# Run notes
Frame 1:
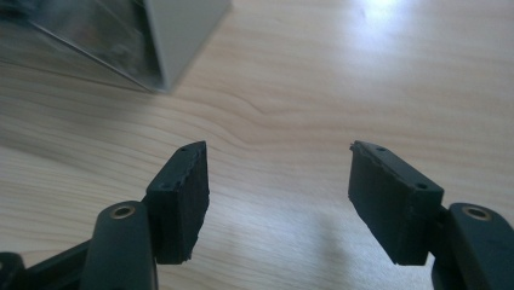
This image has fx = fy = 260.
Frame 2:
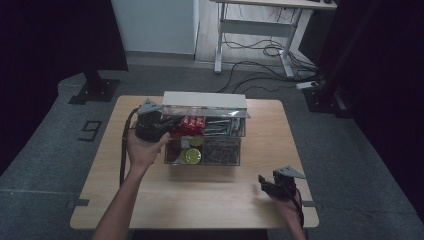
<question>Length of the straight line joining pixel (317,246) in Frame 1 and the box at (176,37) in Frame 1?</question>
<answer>159 mm</answer>
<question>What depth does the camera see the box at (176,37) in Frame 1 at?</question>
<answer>180 mm</answer>
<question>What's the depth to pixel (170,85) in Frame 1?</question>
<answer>187 mm</answer>
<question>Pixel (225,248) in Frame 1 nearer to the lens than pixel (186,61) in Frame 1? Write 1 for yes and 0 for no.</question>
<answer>1</answer>
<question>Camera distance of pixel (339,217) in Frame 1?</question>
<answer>135 mm</answer>
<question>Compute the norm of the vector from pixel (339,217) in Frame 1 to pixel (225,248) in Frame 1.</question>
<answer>59 mm</answer>
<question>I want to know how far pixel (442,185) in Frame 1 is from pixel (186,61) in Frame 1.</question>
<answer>185 mm</answer>
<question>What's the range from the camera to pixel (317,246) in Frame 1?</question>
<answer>127 mm</answer>
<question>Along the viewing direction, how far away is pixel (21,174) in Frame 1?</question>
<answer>158 mm</answer>
